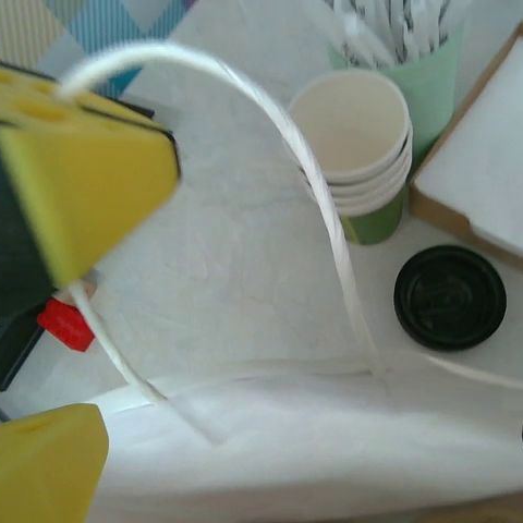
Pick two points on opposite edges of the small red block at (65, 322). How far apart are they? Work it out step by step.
Actual size ~ 6.5 cm
Edge pixels: (45, 307), (91, 342)
Size in the image = sqrt((91 - 45)**2 + (342 - 307)**2) = 58 px
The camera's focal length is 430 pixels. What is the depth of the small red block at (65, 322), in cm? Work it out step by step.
Depth = focal length * actual size / size in the image = 430 * 6.5 / 58 = 48.2 cm
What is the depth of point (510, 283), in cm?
37.9
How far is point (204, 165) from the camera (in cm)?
51.1
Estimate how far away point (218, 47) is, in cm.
58.0
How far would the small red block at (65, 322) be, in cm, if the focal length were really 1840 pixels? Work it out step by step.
Depth = focal length * actual size / size in the image = 1840 * 6.5 / 58 = 206.2 cm
